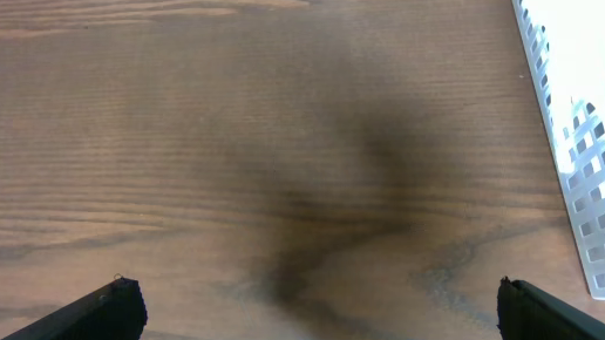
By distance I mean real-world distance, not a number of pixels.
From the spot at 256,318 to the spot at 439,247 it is 11.8 centimetres.
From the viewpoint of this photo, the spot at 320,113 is 27.2 centimetres away.
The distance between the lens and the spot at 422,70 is 26.9 centimetres.
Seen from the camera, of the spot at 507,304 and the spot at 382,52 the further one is the spot at 382,52.
